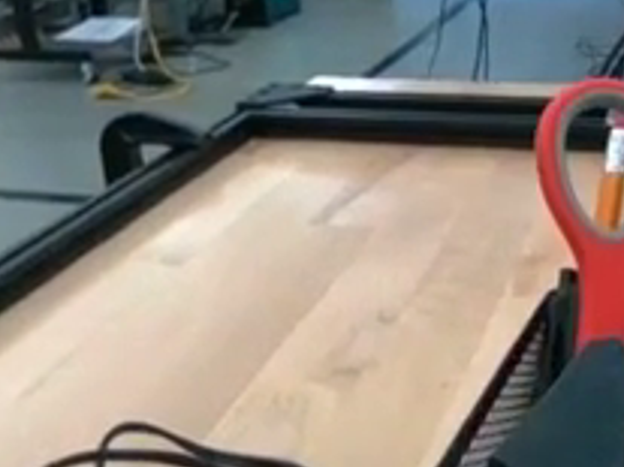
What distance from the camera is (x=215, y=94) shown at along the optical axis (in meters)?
3.710

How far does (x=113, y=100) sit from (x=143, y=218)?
3388 mm

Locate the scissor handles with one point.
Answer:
(610, 278)

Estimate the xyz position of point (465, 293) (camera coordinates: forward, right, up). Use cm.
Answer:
(51.9, 8.3, -3.2)

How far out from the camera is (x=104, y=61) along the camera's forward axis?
14.048 ft

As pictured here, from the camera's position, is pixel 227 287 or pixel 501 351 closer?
pixel 501 351

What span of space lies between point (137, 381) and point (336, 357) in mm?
91

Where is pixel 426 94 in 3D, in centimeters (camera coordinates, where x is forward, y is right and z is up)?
(81.2, 9.7, 11.5)

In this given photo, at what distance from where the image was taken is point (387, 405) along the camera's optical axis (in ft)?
1.424

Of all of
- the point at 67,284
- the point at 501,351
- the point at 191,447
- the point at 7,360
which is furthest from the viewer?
the point at 67,284

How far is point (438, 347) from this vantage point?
47.4 centimetres

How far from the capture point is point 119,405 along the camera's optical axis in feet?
1.528

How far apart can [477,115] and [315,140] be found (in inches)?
5.07

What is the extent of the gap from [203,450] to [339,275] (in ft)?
0.540

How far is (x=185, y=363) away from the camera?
1.614 feet

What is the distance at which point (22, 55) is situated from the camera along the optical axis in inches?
173.97

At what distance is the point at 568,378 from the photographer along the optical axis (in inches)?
3.58

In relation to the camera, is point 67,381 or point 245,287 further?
point 245,287
